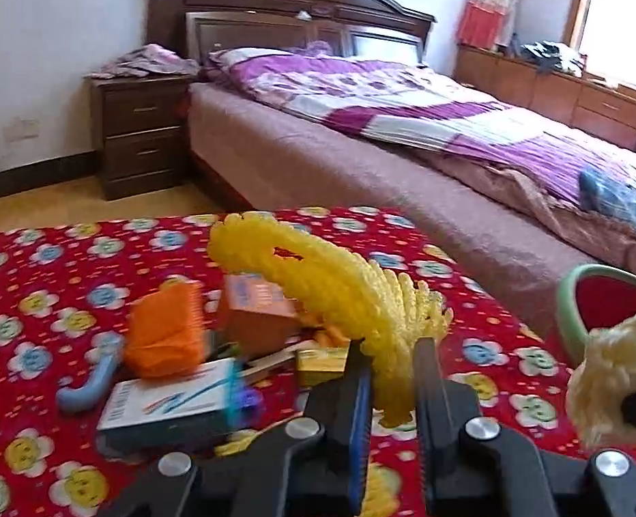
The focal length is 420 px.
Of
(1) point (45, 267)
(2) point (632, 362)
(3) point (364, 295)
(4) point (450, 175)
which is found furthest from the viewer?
(4) point (450, 175)

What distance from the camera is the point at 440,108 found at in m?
1.68

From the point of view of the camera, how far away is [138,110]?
159.8cm

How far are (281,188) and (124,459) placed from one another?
109.3 cm

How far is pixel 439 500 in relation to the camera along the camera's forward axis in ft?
0.20

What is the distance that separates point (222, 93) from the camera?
163.6cm

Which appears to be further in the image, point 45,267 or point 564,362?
point 45,267

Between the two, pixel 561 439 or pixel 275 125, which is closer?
pixel 561 439

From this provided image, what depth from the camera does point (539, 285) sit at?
2.269 feet

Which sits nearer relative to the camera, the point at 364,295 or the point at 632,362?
the point at 364,295

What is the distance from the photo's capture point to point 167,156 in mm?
1777

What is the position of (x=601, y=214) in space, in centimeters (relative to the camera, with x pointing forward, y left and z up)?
(70.2, -56.5, 8.7)

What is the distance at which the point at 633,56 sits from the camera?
7.733 ft

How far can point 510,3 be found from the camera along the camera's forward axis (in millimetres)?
2787

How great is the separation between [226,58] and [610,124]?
2.55 metres

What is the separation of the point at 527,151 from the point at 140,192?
159.9 cm

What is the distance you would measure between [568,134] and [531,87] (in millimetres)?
1348

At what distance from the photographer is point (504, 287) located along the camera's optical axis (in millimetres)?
742

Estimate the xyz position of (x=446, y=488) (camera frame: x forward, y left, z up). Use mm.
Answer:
(64, -21, -41)

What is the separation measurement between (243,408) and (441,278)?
26.5cm

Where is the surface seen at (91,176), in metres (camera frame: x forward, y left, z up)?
(1.876, 1.162, 0.387)

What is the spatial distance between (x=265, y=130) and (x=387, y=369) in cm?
129.9

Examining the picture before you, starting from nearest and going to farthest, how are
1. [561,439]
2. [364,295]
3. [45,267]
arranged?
[364,295] < [561,439] < [45,267]
